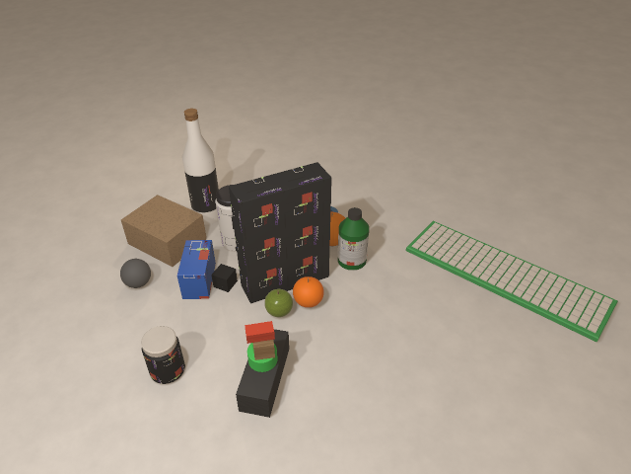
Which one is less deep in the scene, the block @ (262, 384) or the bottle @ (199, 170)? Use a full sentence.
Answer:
When the block @ (262, 384) and the bottle @ (199, 170) are compared by distance to the camera, the closer is the block.
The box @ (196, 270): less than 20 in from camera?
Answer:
no
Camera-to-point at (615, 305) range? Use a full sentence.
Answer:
Measured from the camera, the point at (615, 305) is 44.7 in away.
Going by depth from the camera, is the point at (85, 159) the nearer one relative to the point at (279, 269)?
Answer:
no
